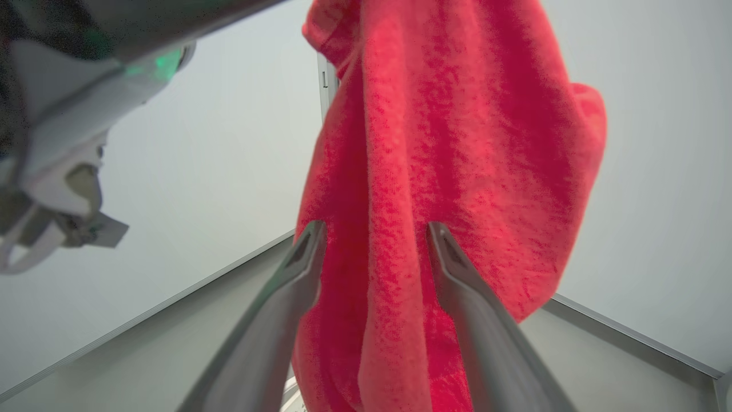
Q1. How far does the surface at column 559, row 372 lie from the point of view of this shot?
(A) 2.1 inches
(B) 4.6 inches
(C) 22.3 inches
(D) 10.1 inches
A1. (C) 22.3 inches

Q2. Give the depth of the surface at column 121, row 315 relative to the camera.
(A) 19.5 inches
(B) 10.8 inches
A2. (A) 19.5 inches

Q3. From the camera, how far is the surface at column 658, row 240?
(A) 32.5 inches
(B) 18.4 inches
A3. (B) 18.4 inches

